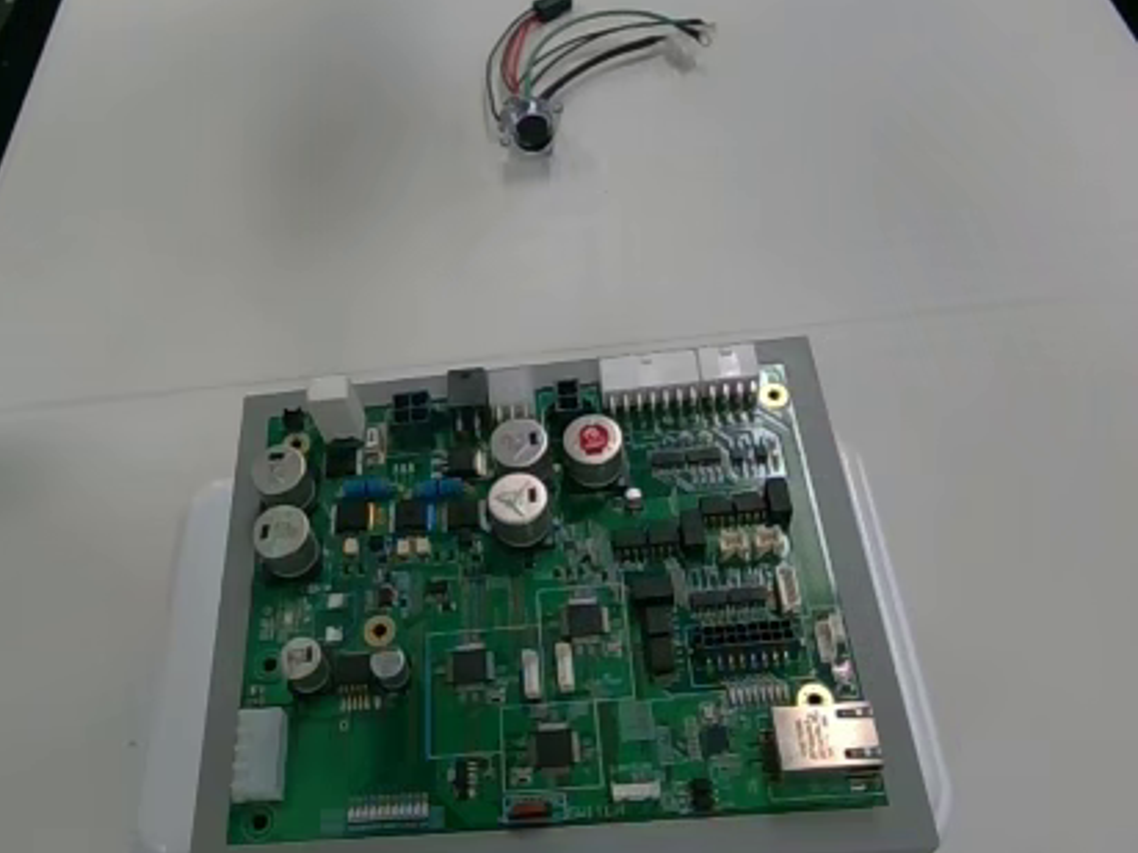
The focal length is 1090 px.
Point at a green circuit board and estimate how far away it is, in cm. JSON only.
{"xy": [697, 622], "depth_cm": 30.2}
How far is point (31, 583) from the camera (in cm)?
51.7
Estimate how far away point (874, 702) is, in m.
0.281
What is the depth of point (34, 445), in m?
0.570
